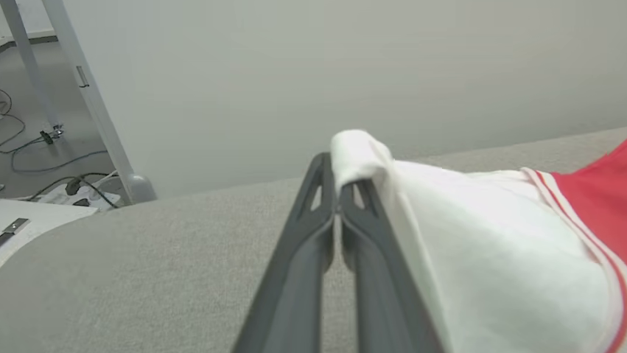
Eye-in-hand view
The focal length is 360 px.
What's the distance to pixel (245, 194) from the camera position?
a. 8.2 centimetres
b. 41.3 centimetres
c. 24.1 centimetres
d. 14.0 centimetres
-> b
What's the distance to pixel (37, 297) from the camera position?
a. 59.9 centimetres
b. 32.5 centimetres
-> b
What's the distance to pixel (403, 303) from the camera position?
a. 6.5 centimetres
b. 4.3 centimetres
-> a
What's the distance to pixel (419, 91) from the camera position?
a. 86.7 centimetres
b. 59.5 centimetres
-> b
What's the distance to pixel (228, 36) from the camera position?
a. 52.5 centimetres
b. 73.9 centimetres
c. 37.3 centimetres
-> a
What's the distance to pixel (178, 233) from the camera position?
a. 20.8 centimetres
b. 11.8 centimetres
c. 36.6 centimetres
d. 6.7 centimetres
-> c
